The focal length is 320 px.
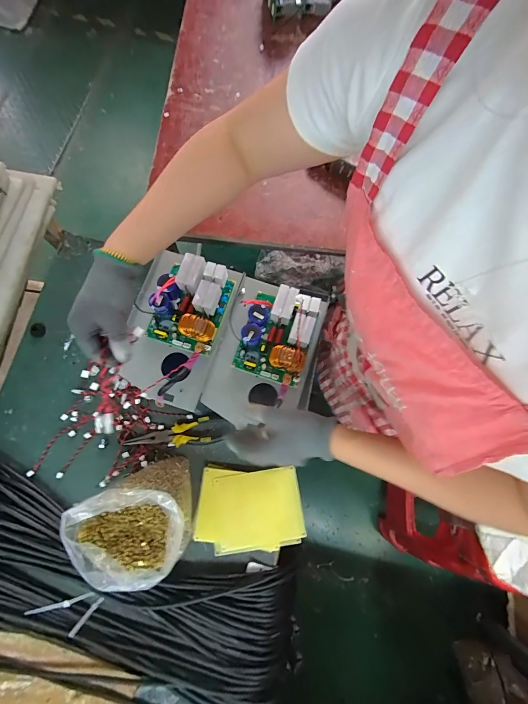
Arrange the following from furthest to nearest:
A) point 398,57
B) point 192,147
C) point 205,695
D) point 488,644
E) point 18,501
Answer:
point 488,644 > point 18,501 > point 205,695 > point 192,147 > point 398,57

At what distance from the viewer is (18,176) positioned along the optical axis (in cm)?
64.4

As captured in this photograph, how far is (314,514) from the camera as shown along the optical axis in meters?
1.309

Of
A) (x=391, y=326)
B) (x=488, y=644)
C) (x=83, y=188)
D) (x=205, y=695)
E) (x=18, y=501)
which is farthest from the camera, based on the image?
(x=83, y=188)

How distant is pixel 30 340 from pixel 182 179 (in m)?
0.500

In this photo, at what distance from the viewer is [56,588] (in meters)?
0.565

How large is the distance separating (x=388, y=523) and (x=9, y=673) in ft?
3.738

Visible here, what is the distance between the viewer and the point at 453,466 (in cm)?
26.3

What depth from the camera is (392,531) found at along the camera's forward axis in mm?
1203

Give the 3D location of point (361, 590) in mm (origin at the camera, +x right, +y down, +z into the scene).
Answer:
(386, 942, 1270)

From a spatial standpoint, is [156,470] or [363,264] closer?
[363,264]

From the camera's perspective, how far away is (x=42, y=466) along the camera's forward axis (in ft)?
1.992

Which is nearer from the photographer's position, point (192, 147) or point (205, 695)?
point (192, 147)

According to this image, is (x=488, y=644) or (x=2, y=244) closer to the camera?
(x=2, y=244)

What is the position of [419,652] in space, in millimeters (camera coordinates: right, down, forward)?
(551, 1067, 1141)

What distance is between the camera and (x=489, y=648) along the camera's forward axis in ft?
3.677

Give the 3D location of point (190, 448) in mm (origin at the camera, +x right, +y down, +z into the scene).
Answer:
(-145, 190, 631)

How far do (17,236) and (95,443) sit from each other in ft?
1.425

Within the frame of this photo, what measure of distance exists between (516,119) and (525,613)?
152.4 cm

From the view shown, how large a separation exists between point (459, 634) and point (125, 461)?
1.388m

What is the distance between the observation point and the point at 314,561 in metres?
1.248

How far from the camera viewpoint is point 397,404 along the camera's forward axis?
0.964 feet

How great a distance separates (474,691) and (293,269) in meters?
1.635
